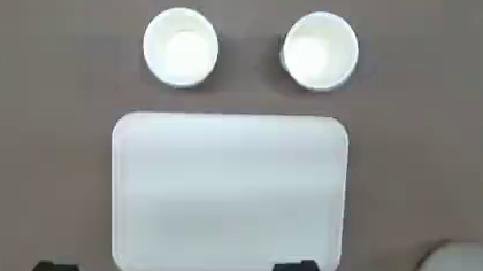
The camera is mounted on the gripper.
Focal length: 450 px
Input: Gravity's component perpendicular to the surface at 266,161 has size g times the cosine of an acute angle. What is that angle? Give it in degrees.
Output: 0 degrees
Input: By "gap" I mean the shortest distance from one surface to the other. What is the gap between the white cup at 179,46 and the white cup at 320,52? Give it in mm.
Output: 83 millimeters
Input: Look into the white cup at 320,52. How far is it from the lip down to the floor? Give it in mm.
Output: 103 millimeters
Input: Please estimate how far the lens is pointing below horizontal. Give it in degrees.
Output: 81 degrees
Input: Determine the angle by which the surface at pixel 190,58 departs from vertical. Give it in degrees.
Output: 88 degrees
